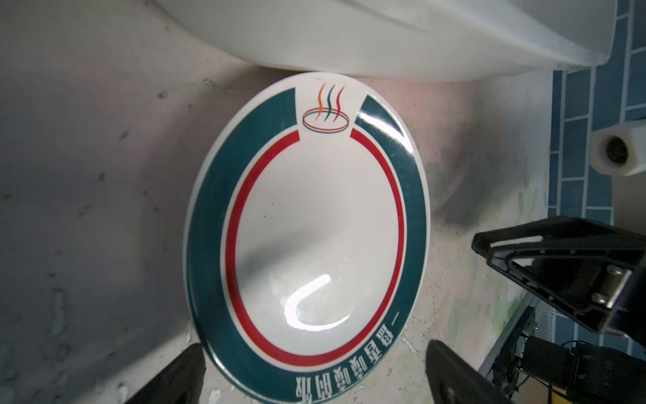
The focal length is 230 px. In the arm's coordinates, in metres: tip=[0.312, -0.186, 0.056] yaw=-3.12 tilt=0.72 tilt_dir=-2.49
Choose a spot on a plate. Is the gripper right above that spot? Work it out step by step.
Plate: at (306, 232)
Spot straight below the gripper: (274, 318)
Error right in the picture ≈ 0.021 m
Error up in the picture ≈ 0.042 m
Picture right, in the arm's axes = (cos(yaw), sin(yaw)) = (cos(-3.12), sin(-3.12)) = (-1.000, -0.022)
Picture up, in the arm's axes = (-sin(yaw), cos(yaw)) = (0.022, -1.000)
Move = error right × picture right + error up × picture up = 0.021 × (-1.000, -0.022) + 0.042 × (0.022, -1.000) = (-0.020, -0.042) m
Target = tip + move = (0.312, -0.186) + (-0.020, -0.042) = (0.292, -0.228) m
Distance to move = √((-0.020)² + (-0.042)²) = 0.047 m
Lined up (within 0.02 m)? 0.047 ≥ 0.02, so no
